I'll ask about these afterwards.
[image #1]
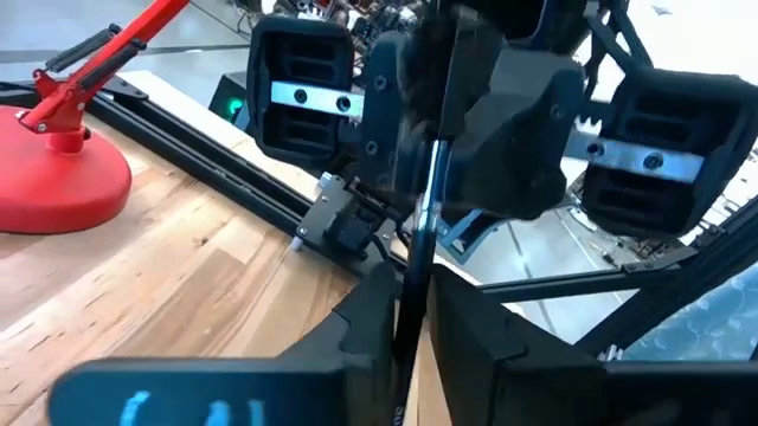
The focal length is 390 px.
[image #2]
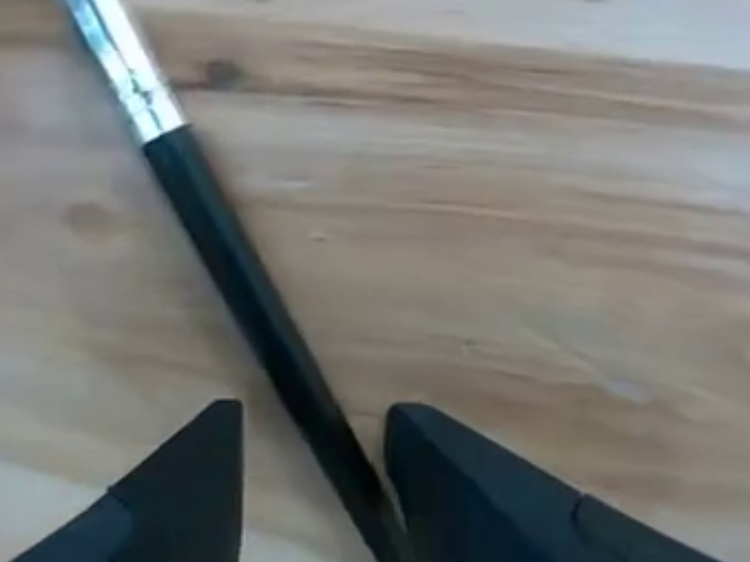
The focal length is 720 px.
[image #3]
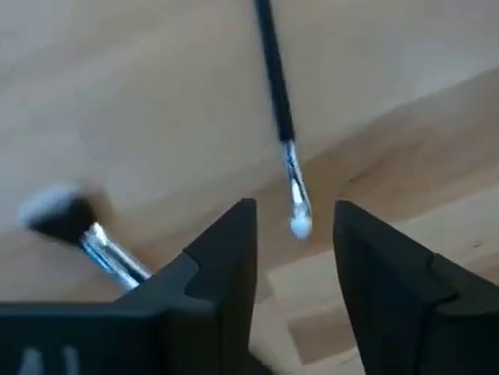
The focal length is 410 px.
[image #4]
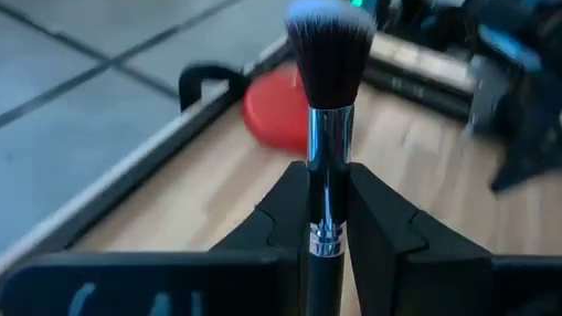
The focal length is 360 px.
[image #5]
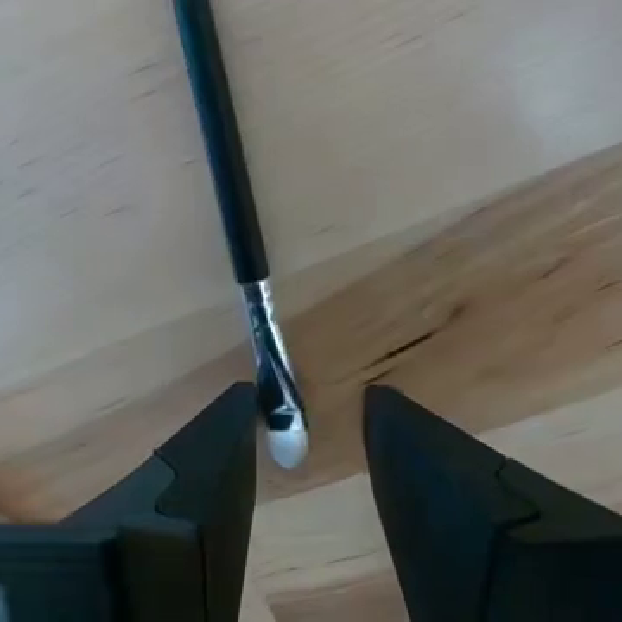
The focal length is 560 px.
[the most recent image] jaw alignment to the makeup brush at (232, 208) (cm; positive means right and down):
-1.6, -4.1
